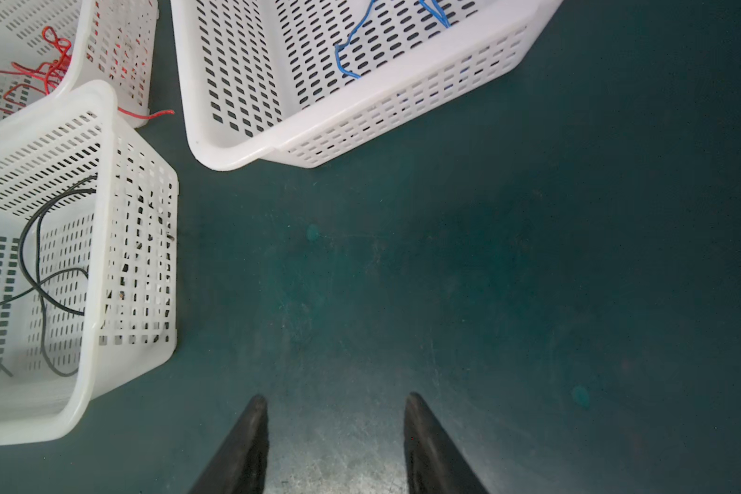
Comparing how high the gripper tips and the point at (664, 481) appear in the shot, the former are higher.
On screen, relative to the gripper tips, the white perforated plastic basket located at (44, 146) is higher.
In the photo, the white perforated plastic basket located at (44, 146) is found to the left of the gripper.
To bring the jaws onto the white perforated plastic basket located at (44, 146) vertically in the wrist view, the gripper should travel 1.4 cm up.
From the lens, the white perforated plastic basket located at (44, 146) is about 33.0 cm away.
